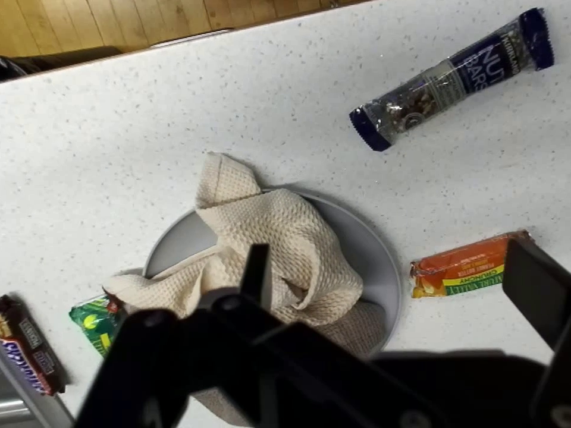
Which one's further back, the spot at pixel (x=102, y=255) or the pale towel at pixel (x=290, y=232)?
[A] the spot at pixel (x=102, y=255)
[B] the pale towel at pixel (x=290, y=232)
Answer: A
